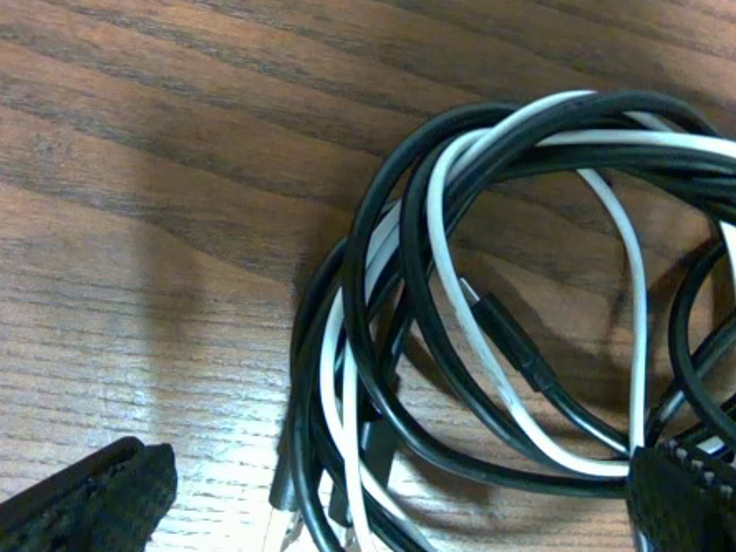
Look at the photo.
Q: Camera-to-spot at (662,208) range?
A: 13.1 cm
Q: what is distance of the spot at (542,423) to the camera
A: 13.6 cm
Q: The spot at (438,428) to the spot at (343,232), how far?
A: 5.4 cm
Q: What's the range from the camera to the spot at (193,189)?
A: 12.2 cm
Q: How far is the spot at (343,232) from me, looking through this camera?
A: 12.6 cm
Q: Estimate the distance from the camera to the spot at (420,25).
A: 12.1 cm
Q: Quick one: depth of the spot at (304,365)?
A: 11.5 cm
